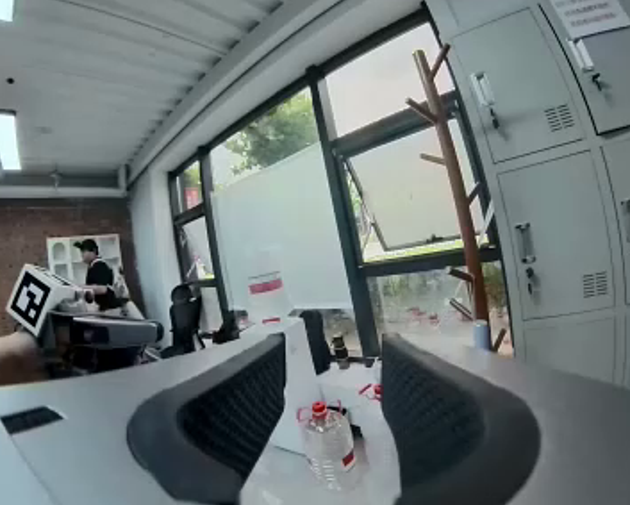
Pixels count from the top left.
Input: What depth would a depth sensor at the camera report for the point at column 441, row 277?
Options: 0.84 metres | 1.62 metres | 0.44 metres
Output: 1.62 metres
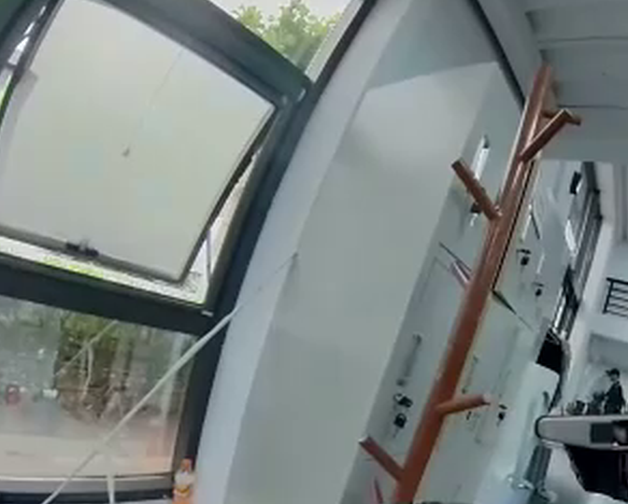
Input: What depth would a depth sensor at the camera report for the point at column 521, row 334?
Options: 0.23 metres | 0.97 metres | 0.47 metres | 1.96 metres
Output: 0.97 metres
